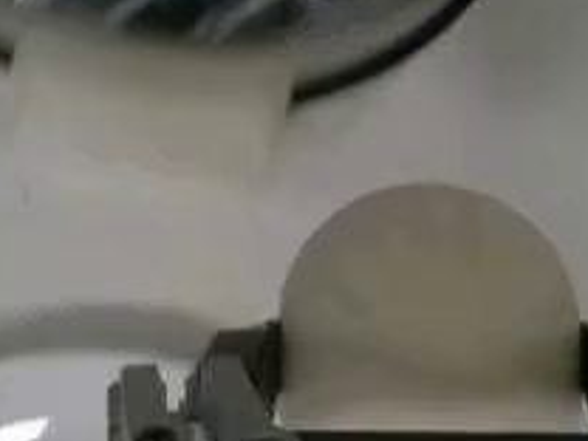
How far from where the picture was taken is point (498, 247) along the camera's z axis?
0.229 metres

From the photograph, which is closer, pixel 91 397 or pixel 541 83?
pixel 91 397

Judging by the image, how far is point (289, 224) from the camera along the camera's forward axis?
1.623 feet

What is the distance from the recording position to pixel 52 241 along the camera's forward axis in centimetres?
47.7

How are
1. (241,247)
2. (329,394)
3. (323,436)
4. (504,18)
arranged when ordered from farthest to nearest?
(504,18) > (241,247) > (329,394) > (323,436)

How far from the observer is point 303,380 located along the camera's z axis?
234 mm

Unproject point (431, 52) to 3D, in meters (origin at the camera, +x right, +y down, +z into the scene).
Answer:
(0.080, -0.098, 0.526)

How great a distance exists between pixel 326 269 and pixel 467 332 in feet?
0.128

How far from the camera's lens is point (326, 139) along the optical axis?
0.507 m

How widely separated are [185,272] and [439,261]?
0.891ft

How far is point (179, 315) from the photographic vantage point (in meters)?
0.478

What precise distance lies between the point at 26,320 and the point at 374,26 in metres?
0.256

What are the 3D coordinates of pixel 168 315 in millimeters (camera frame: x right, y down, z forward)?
(-61, 46, 478)

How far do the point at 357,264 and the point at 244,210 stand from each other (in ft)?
0.868

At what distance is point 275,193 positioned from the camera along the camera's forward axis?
19.56 inches

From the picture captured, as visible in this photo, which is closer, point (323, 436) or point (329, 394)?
point (323, 436)

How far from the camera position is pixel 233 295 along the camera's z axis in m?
0.484

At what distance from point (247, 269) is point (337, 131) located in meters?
0.091

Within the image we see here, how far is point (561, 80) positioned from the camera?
1.751ft

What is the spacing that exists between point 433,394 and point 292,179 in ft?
0.942

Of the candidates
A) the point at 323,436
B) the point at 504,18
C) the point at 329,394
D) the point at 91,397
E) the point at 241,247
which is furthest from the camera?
the point at 504,18

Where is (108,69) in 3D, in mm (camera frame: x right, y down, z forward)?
(-56, -47, 286)
